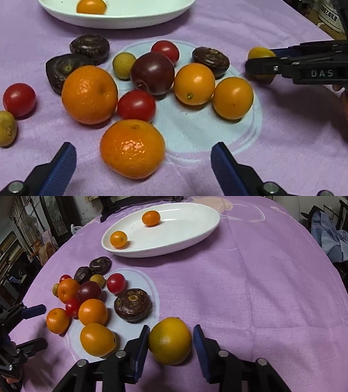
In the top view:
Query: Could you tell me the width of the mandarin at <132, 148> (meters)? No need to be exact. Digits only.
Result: 0.04
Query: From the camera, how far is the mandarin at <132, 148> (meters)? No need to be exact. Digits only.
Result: 0.12
